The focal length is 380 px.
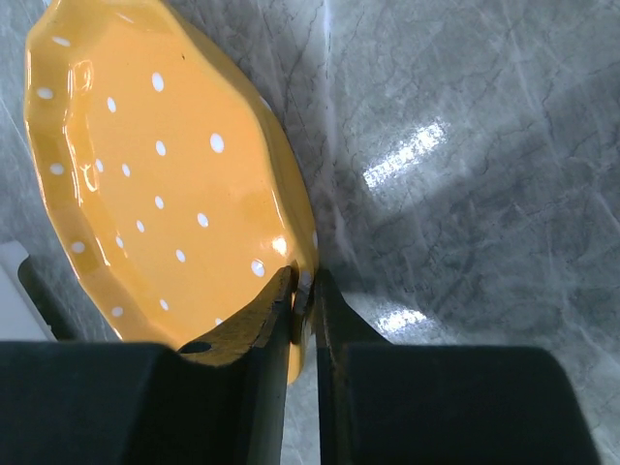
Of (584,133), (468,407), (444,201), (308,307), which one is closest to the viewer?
(468,407)

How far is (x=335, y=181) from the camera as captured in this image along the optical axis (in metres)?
0.134

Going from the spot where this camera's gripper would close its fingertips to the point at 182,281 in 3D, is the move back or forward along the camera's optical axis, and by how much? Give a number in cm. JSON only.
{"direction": "forward", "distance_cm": 5.6}

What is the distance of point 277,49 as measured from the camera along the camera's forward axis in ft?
0.421

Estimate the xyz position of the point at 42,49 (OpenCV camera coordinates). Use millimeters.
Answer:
(-128, -84, 175)

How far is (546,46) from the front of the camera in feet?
0.287

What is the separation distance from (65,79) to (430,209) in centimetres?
18.9

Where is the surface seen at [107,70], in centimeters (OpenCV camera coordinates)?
(-9.7, -7.4, 17.4)

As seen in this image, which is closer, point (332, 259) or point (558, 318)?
point (558, 318)

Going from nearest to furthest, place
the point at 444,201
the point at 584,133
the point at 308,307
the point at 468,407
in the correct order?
1. the point at 468,407
2. the point at 584,133
3. the point at 444,201
4. the point at 308,307

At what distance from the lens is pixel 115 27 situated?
15.8 cm

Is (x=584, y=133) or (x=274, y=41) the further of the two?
(x=274, y=41)

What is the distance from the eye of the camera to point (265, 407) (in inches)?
3.10

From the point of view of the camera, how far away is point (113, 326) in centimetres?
22.8

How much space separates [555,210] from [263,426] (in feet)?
0.291

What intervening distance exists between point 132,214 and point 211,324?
75 mm

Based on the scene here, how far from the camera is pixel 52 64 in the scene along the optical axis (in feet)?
0.597

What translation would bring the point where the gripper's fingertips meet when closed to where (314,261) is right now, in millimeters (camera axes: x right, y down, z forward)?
(4, -7, -11)

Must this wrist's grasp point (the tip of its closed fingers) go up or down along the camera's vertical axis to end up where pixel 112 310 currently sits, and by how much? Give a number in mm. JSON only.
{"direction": "down", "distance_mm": 30}

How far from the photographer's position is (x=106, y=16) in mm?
156

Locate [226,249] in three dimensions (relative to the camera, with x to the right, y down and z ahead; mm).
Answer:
(-41, 9, 172)

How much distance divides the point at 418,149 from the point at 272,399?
80mm

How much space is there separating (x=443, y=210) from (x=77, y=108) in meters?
0.194

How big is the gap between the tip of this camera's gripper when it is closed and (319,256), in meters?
0.010

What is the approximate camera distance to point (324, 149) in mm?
132

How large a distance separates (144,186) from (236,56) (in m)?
0.088

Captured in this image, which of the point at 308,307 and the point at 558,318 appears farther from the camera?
the point at 308,307
